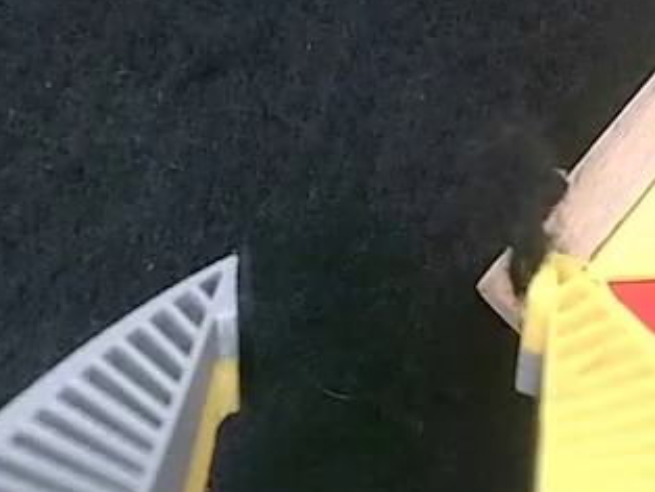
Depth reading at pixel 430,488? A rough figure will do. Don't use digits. one hundred sixty-four millimetres
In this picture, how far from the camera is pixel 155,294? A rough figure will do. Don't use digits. one hundred fifty-four millimetres
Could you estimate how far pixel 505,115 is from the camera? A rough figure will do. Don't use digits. one hundred sixty-nine millimetres
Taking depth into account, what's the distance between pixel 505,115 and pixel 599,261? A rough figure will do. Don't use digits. thirty millimetres
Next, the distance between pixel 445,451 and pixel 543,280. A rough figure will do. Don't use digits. forty-four millimetres
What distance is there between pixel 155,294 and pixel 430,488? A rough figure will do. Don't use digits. fifty-six millimetres
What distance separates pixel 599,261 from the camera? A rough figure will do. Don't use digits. one hundred sixty-eight millimetres
